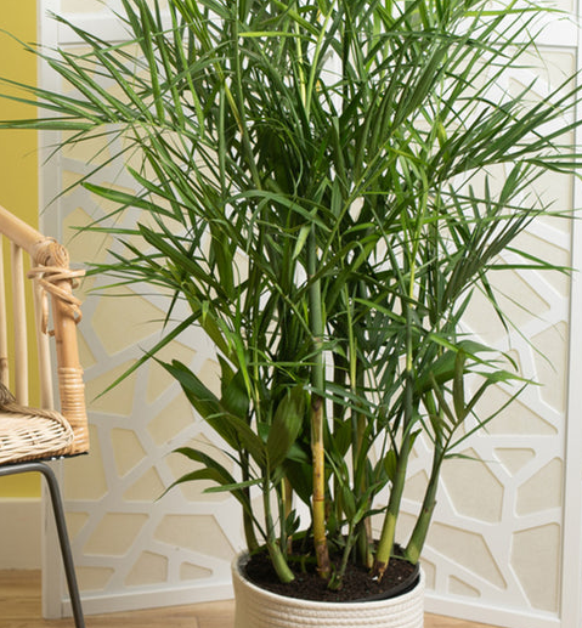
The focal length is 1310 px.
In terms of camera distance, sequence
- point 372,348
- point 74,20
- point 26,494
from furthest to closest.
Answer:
1. point 26,494
2. point 74,20
3. point 372,348

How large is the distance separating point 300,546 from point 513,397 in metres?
0.38

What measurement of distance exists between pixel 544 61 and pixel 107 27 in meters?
0.72

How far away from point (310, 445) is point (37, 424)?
1.31 ft

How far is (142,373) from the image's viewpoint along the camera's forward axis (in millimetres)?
2309

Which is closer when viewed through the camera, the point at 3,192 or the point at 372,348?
the point at 372,348

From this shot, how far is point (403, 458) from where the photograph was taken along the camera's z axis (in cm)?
184

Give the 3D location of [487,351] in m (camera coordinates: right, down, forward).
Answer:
(0.30, 0.06, 2.01)

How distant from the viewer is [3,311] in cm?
184

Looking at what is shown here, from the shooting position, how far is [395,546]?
2.03 m

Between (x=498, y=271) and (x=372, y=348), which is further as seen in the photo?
(x=498, y=271)

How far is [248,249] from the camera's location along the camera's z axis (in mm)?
1734

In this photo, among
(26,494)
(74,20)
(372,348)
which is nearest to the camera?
(372,348)

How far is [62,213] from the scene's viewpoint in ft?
7.28

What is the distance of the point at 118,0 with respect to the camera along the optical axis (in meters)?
2.19

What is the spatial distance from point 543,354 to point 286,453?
2.03 ft

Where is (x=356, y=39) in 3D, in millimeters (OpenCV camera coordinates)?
(83, -345, 1635)

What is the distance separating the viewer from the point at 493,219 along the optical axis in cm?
172

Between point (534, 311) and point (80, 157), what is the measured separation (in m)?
0.81

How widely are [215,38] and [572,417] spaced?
875 mm

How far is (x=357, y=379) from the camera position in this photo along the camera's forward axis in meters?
1.82

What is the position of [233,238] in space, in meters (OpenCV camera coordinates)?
(-0.07, -0.10, 1.71)

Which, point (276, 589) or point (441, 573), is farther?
point (441, 573)
